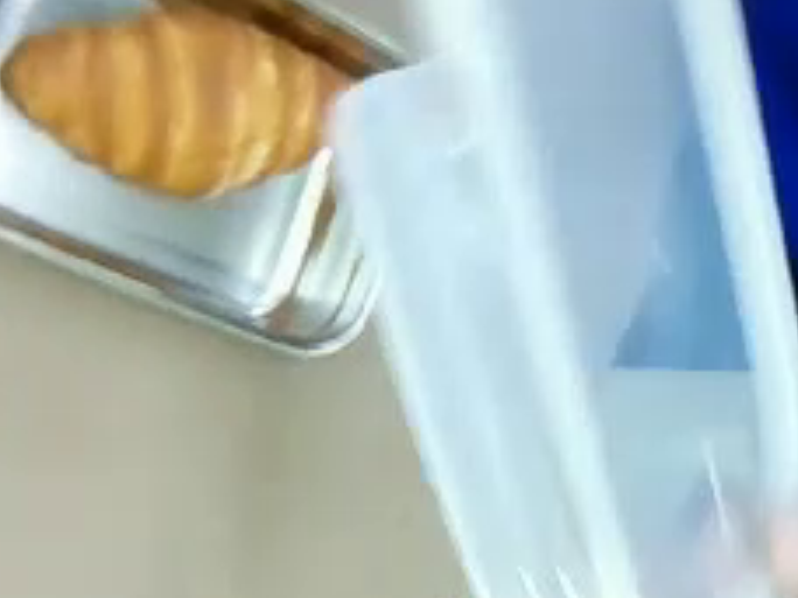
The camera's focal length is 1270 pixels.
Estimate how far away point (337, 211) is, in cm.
54.2
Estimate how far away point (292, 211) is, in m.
0.526
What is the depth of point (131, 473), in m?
0.485
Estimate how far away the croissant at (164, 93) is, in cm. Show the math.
True span ≈ 6.9 cm
Edge pixels: (133, 183), (195, 8)
Apparent span = √((195 - 133)² + (183 - 8)²) = 186 px
Depth = focal length · true span / apparent span = 1270 · 6.9 / 186 = 47.1 cm
